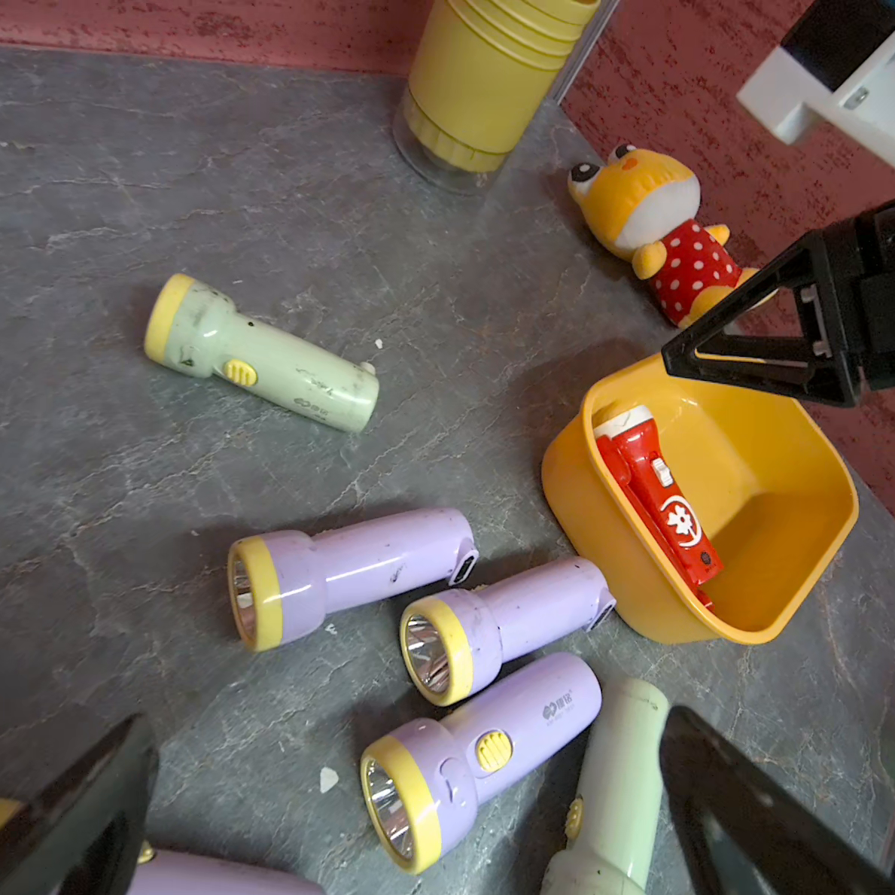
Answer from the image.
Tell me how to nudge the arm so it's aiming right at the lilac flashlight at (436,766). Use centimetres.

right 1.1 / down 10.6

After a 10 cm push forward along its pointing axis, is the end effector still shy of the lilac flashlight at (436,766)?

no

